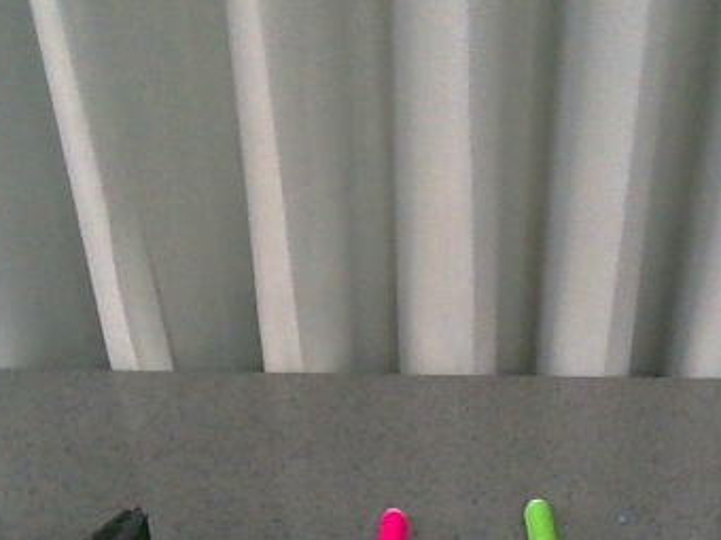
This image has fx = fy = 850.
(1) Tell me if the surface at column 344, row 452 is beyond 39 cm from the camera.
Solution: Yes
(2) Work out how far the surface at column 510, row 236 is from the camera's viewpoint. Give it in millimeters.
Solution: It's roughly 626 mm from the lens.
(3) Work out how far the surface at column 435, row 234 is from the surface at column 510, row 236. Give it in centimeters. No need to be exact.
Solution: About 6 cm, straight-line.
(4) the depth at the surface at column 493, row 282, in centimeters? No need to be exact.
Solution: The depth is 62 cm.
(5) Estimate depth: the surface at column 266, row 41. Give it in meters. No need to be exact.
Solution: I'd say 0.54 m.
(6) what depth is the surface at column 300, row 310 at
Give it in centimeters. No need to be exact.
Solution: Close to 63 cm.
